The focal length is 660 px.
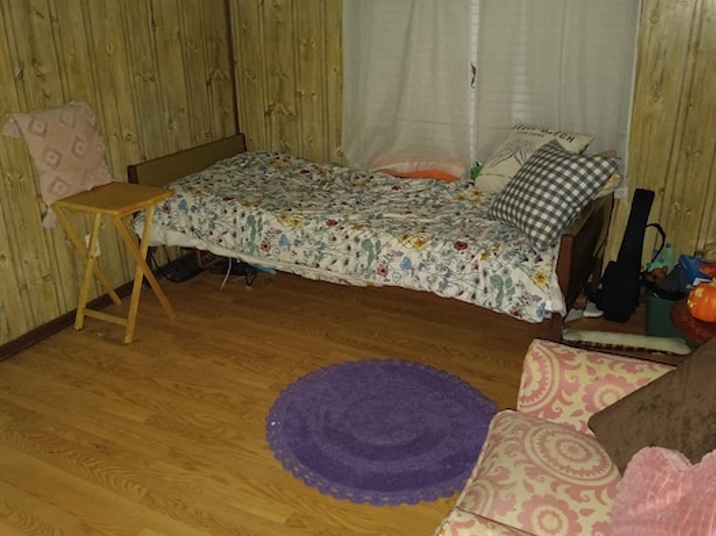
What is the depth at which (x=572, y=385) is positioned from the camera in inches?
76.0

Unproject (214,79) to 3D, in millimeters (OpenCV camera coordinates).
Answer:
(-950, -1247, 4350)

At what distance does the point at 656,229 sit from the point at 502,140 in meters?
1.00

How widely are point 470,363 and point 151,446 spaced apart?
147 cm

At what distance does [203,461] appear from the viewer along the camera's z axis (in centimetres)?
251

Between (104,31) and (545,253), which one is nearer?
(545,253)

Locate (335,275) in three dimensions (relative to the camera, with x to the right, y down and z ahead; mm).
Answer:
(-114, 38, 3357)

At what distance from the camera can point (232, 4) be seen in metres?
4.37

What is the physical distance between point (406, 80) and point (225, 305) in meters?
1.72

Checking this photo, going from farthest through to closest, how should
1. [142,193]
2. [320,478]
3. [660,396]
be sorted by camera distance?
[142,193] → [320,478] → [660,396]

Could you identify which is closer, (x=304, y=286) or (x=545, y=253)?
(x=545, y=253)

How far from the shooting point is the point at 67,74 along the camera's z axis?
3328 mm

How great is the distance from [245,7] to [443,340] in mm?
2595

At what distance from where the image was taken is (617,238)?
3.82 m

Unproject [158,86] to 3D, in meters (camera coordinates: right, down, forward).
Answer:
(-1.18, -1.08, 3.90)

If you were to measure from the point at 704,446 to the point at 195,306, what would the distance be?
2.82 m

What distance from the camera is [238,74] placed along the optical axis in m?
4.51

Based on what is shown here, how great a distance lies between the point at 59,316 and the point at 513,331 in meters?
2.38

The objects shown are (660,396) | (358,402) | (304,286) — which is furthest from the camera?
(304,286)

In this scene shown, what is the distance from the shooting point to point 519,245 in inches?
118

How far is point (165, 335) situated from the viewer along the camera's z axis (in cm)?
342

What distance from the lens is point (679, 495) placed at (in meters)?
1.35
